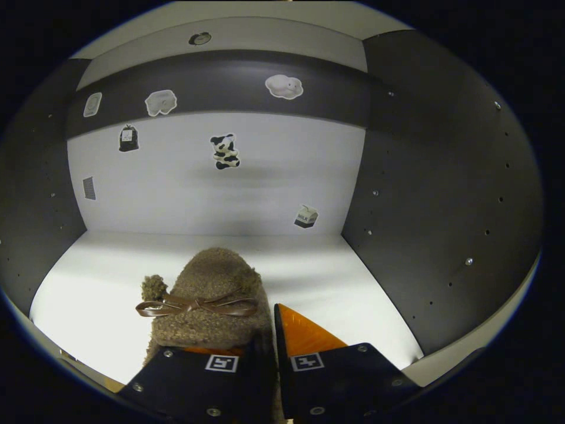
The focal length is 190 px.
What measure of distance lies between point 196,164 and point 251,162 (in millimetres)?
75

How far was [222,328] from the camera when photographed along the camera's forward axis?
0.074 m

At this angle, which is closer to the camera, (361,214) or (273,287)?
(273,287)

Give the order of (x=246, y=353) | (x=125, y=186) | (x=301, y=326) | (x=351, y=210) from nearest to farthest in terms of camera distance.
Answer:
(x=246, y=353) → (x=301, y=326) → (x=125, y=186) → (x=351, y=210)

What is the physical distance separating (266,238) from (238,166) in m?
0.140

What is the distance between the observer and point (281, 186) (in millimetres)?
274

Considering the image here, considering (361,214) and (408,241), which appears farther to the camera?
(361,214)

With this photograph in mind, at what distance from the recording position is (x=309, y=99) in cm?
21.2

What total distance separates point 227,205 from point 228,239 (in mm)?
65

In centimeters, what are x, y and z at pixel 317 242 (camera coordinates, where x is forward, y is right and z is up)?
(31.3, 6.0, -5.9)

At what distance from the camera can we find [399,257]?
191 mm

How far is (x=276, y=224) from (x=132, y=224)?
25.0cm

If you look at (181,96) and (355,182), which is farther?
(355,182)

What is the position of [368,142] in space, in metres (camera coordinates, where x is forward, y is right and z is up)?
(0.246, 0.132, 0.118)

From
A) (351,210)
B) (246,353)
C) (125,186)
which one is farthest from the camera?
(351,210)

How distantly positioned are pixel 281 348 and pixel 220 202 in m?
0.237

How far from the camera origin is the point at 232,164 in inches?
9.51

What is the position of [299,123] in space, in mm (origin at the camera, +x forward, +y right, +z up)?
(229, 26, 134)

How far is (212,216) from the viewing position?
275 mm

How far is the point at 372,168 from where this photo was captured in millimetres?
247

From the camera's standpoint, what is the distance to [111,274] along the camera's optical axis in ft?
0.532

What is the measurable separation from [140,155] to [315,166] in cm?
25.4

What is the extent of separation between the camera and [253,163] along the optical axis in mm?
247
